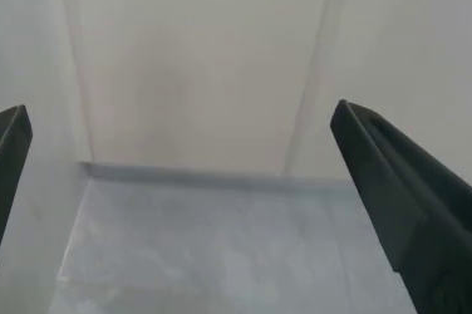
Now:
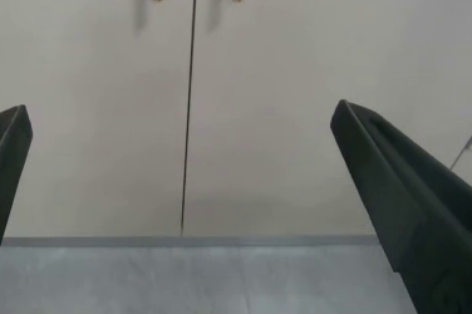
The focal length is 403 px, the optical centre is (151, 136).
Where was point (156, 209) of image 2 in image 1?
[266, 150]
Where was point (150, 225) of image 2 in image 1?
[257, 166]
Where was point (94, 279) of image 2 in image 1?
[201, 212]
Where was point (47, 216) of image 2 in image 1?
[174, 150]
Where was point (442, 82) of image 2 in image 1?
out of view
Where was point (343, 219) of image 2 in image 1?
hidden
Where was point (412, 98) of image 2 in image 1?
out of view
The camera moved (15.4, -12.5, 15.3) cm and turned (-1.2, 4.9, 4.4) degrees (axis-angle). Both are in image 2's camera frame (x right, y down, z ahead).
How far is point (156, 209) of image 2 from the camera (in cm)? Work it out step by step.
Same point in image 1: (266, 150)
Lens distortion: small
Without the rotation = (266, 150) rotated by (1.2, -4.9, -4.4) degrees = (230, 134)
Shift in y = 134 − 209 = -75 px
Pixels from centre = 134 − 136 = -2 px
Depth = (focal length × move down − pixels from centre × move ahead) / shift = (403 × (-12.5) − (-2) × 15.3) / (-75) = (-5037.5 − (-30.6)) / (-75) = -5006.9 / (-75) = 66.8 cm
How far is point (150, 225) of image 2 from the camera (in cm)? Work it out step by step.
Same point in image 1: (257, 166)
Lens distortion: small
Without the rotation = (257, 166) rotated by (1.2, -4.9, -4.4) degrees = (222, 150)
Shift in y = 150 − 225 = -75 px
Pixels from centre = 150 − 136 = 14 px
Depth = (focal length × move down − pixels from centre × move ahead) / shift = (403 × (-12.5) − 14 × 15.3) / (-75) = (-5037.5 − 214.2) / (-75) = -5251.7 / (-75) = 70.0 cm
